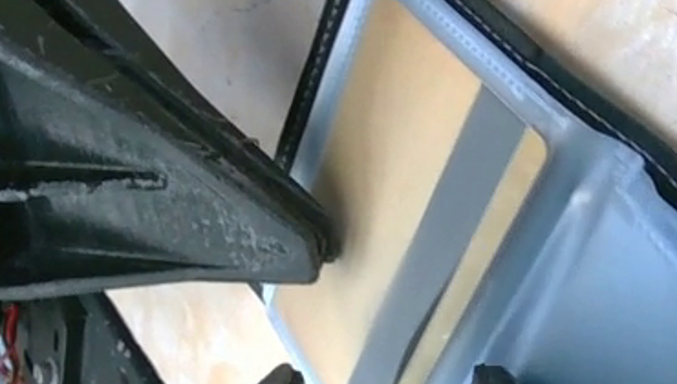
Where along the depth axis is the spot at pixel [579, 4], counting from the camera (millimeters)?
131
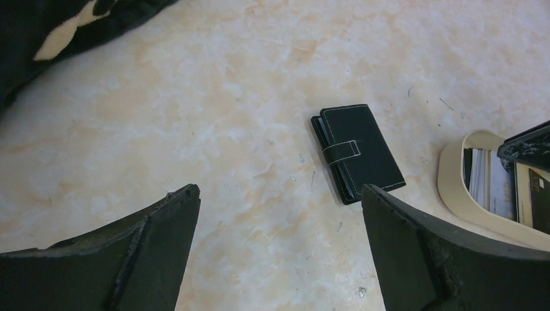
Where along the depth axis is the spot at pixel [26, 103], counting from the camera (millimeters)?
270
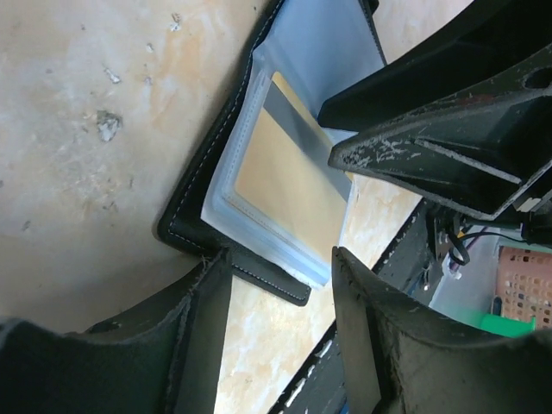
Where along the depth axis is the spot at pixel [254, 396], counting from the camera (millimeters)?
186
